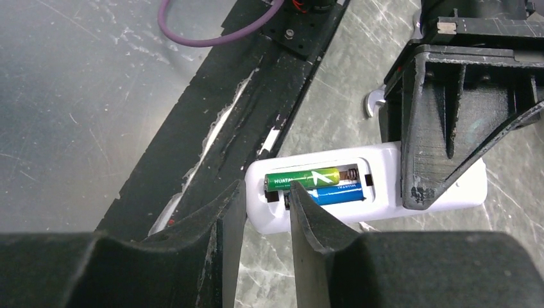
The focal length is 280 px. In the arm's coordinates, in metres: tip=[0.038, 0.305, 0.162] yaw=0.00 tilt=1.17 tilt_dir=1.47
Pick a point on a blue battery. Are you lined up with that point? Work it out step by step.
Blue battery: at (340, 193)
Spot straight below the gripper: (263, 190)
Error right in the picture ≈ 0.042 m
Error up in the picture ≈ -0.002 m
Picture right, in the arm's axes = (cos(yaw), sin(yaw)) = (cos(0.00), sin(0.00)) = (1.000, 0.000)
Picture up, in the arm's axes = (-sin(yaw), cos(yaw)) = (0.000, 1.000)
Move = error right · picture right + error up · picture up = 0.042 · (1.000, 0.000) + (-0.002) · (0.000, 1.000) = (0.042, -0.002) m
New position = tip + move = (0.038, 0.305) + (0.042, -0.002) = (0.080, 0.303) m
Distance to move = √(0.042² + (-0.002)²) = 0.042 m
Lined up (within 0.02 m)? 0.042 ≥ 0.02, so no
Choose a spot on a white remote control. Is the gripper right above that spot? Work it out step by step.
White remote control: at (385, 192)
Spot straight below the gripper: (263, 190)
Error right in the picture ≈ 0.066 m
Error up in the picture ≈ -0.002 m
Picture right, in the arm's axes = (cos(yaw), sin(yaw)) = (cos(0.00), sin(0.00)) = (1.000, 0.000)
Picture up, in the arm's axes = (-sin(yaw), cos(yaw)) = (0.000, 1.000)
Move = error right · picture right + error up · picture up = 0.066 · (1.000, 0.000) + (-0.002) · (0.000, 1.000) = (0.066, -0.002) m
New position = tip + move = (0.038, 0.305) + (0.066, -0.002) = (0.104, 0.303) m
Distance to move = √(0.066² + (-0.002)²) = 0.066 m
Lined up (within 0.02 m)? 0.066 ≥ 0.02, so no
